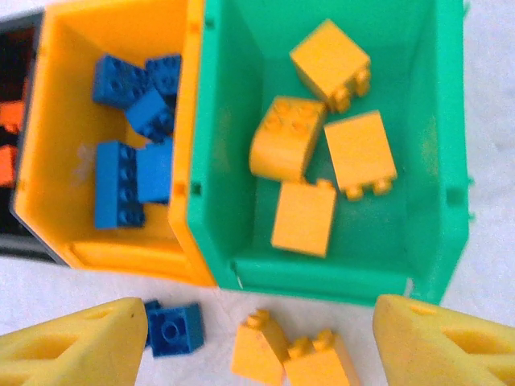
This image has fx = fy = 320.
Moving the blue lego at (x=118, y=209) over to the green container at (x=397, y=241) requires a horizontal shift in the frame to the right.
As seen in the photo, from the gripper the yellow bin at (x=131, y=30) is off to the left.
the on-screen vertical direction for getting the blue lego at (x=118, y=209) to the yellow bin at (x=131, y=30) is up
